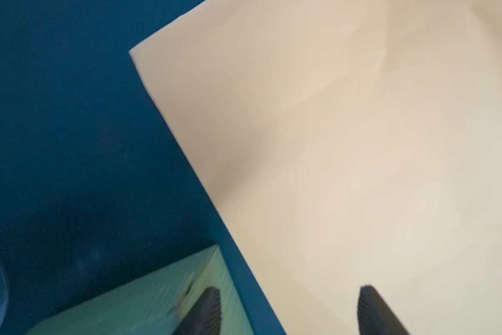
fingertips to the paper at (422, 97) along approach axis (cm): 10.5
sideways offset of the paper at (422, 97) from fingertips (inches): 3.2 right
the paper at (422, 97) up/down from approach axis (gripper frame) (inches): 1.5 up
